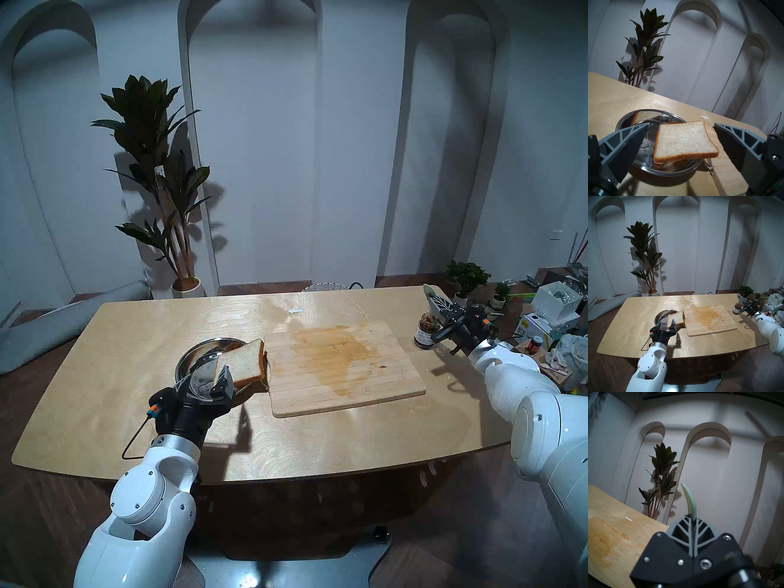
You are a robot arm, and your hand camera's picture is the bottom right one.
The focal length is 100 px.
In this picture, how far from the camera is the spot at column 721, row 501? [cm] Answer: around 140.4 centimeters
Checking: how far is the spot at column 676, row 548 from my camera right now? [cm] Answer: around 6.7 centimeters
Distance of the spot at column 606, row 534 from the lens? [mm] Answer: around 232 millimeters
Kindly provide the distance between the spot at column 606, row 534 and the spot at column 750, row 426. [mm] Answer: around 2043 millimeters
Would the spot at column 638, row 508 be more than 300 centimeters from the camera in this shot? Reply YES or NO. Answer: NO
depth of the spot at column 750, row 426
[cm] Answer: around 133.2 centimeters
